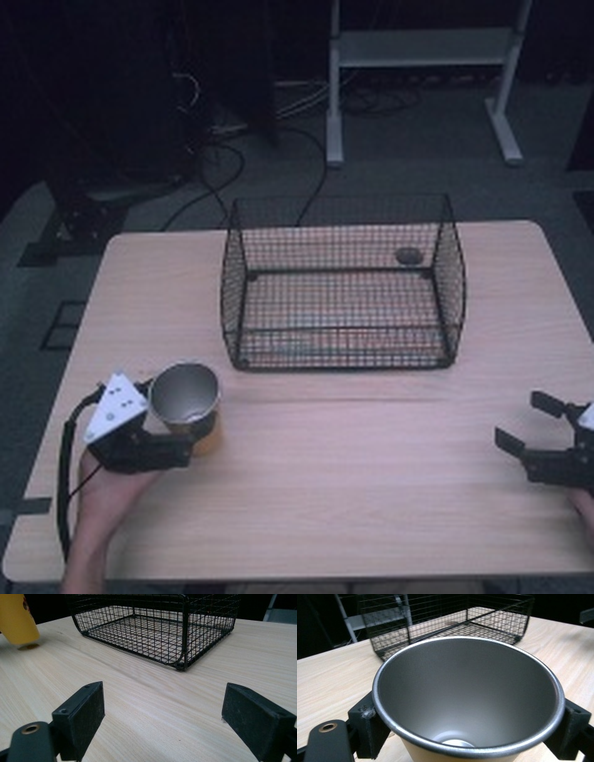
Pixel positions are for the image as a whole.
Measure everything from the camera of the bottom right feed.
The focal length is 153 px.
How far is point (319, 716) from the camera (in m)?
0.225
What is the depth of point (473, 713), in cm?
12.5
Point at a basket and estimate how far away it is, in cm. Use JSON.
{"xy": [437, 625], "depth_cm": 52.1}
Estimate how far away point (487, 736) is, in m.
0.113
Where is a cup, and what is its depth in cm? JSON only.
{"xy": [468, 695], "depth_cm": 12.2}
